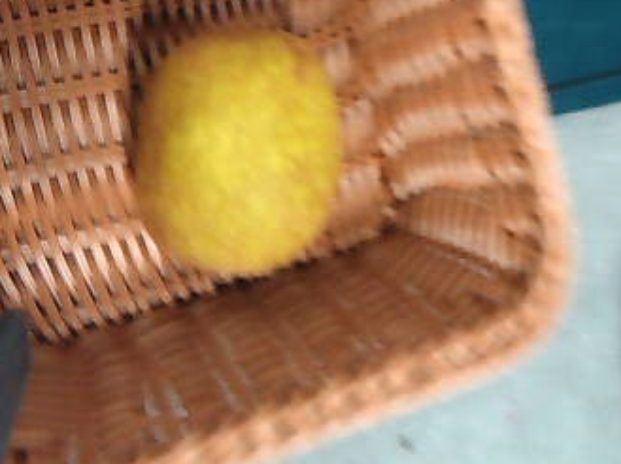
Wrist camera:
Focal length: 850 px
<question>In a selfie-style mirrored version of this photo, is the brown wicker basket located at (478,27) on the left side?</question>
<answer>yes</answer>
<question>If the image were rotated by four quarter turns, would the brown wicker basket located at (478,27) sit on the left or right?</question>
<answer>right</answer>
